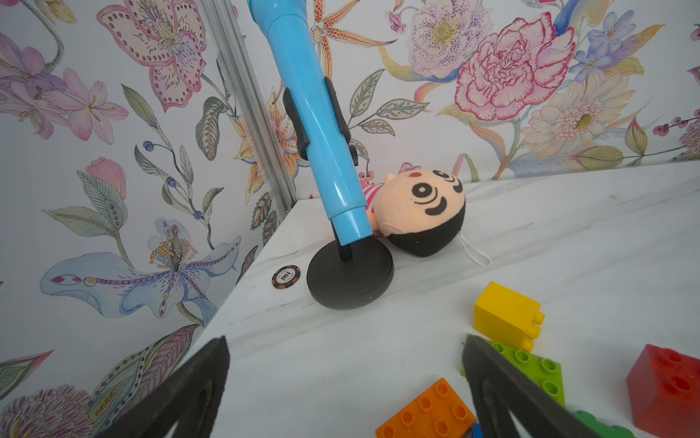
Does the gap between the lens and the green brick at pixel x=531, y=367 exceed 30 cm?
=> no
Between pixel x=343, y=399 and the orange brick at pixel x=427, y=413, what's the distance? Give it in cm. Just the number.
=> 6.7
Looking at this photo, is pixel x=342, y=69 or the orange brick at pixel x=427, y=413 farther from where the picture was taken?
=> pixel x=342, y=69
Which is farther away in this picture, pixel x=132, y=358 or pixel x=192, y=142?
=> pixel x=192, y=142
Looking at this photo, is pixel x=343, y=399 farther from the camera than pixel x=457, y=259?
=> no
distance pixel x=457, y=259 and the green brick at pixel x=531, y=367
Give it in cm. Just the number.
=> 12.9
